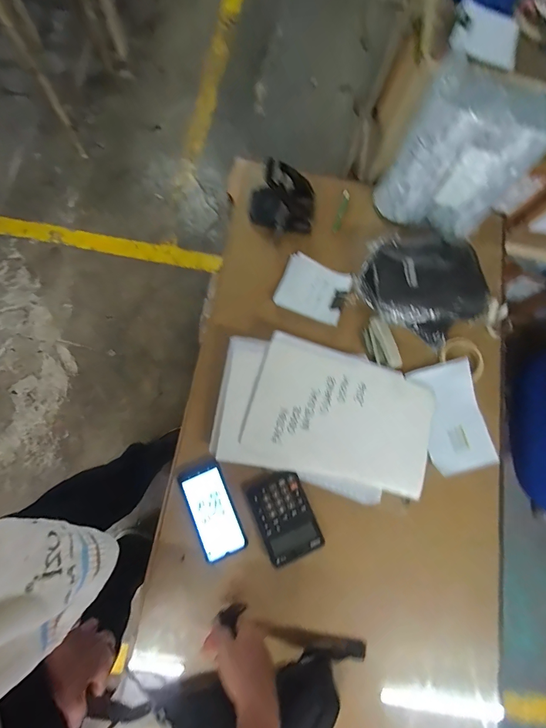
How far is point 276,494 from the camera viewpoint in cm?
64.3

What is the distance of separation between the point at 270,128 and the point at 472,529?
205.3 cm

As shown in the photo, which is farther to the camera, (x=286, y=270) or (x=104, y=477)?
(x=104, y=477)

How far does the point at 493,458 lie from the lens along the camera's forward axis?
27.22 inches

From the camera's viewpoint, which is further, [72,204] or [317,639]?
[72,204]

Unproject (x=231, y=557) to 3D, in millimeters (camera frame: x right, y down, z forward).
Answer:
(-74, 345, 624)

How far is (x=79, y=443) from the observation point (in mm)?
1282

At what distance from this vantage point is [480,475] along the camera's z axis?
69.0 centimetres

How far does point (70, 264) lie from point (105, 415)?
2.112 feet

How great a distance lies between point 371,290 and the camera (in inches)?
29.75

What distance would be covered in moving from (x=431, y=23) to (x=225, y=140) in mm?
1427

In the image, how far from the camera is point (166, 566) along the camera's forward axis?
630 millimetres

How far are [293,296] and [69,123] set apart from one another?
1314 mm

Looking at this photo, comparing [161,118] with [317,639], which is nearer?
[317,639]

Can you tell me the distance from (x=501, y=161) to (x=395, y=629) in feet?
2.977

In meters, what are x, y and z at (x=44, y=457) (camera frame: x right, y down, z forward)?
(-0.817, 0.333, 1.255)

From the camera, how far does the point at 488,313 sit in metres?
0.775

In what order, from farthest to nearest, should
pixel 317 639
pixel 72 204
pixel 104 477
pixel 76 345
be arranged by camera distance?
pixel 72 204 > pixel 76 345 > pixel 104 477 > pixel 317 639

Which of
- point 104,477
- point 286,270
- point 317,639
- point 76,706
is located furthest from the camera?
point 104,477

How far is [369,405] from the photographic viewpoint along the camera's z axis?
0.687 meters

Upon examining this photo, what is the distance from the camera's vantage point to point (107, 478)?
2.952 feet

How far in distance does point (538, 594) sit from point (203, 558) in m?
1.204

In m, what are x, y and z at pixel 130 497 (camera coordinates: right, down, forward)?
(-0.387, 0.362, 0.949)
